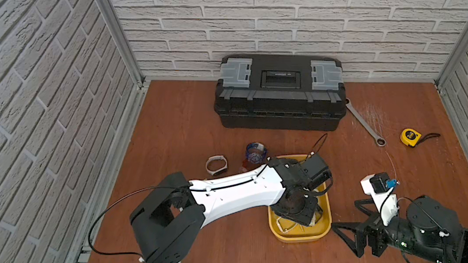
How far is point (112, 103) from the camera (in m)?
1.087
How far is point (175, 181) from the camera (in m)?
0.484
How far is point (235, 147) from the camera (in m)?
1.046
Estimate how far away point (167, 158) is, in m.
1.009
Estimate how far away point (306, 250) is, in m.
0.845
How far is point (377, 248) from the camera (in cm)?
58.9
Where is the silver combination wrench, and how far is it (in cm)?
(380, 141), 105.4 cm
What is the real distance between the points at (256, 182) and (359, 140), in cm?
59.3
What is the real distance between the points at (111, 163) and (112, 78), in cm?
28.8
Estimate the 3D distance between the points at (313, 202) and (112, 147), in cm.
73.7
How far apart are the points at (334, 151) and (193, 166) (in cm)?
45.5
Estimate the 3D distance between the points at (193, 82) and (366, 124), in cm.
66.5
